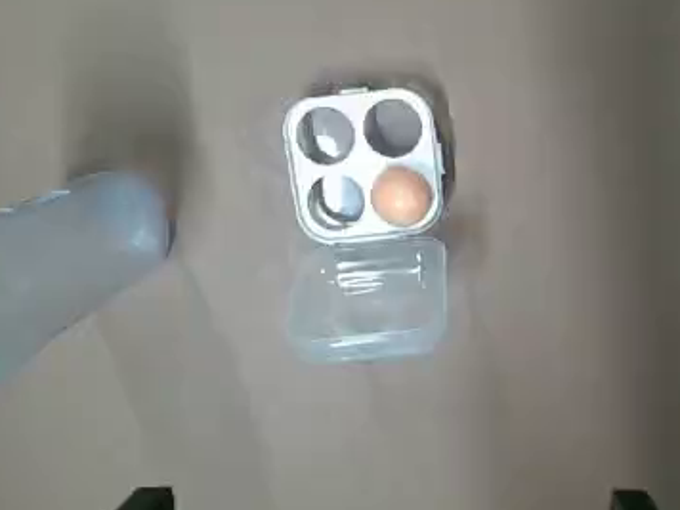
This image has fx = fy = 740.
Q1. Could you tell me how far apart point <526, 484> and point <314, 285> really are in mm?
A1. Approximately 243mm.

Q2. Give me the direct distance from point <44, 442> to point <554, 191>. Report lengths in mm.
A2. Approximately 462mm.

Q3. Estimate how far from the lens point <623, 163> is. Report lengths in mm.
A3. Approximately 514mm.

